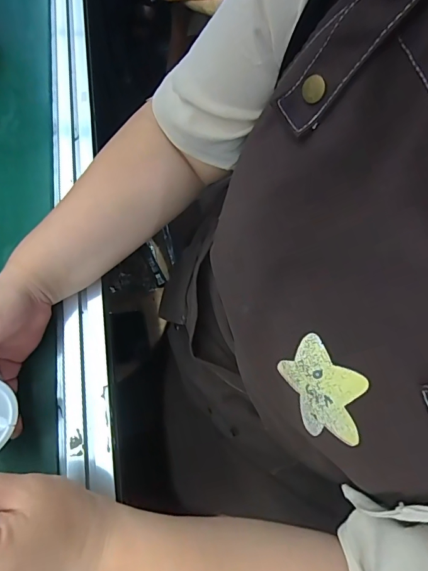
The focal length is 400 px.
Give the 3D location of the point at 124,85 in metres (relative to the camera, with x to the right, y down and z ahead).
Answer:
(-0.331, -0.743, 1.382)

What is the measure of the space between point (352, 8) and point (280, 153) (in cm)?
8.6

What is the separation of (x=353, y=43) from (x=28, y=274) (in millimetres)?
277

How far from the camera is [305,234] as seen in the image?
0.882 feet

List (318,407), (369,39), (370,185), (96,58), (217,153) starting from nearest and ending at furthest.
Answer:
(369,39)
(370,185)
(318,407)
(217,153)
(96,58)

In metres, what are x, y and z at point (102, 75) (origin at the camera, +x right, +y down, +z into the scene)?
(-0.389, -0.733, 1.284)

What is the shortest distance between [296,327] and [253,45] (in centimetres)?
19.0

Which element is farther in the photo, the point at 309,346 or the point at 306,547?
the point at 306,547

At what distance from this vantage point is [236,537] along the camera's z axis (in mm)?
315

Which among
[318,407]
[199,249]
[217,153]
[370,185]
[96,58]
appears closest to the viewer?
[370,185]

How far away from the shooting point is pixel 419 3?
0.626 ft

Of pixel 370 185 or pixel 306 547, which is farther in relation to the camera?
pixel 306 547

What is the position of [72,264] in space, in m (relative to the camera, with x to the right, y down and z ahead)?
(-0.129, -0.020, 0.344)

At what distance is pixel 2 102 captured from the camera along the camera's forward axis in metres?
0.466

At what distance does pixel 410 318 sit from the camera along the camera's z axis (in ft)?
0.754

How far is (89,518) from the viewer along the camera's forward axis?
0.271m

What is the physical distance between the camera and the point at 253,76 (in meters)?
0.280

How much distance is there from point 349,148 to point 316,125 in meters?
0.024

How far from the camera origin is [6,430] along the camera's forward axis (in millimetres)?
280

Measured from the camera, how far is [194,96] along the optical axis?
0.311m

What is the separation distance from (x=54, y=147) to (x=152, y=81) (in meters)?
1.182

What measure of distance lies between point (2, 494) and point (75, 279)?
0.174 metres

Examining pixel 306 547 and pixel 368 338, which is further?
pixel 306 547
